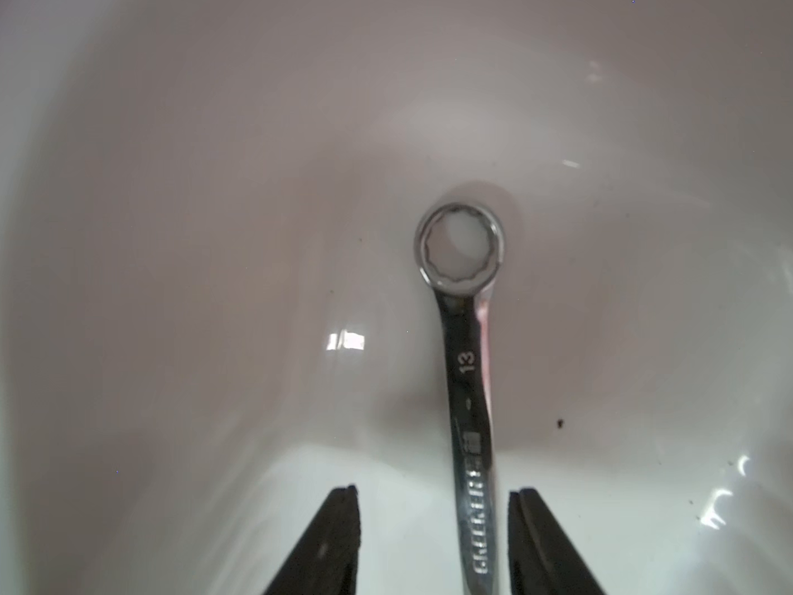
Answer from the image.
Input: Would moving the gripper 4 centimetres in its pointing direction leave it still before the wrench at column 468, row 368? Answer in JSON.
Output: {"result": false}
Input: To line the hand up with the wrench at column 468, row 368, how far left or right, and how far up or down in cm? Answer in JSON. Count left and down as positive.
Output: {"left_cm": -0.6, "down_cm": -2.1}
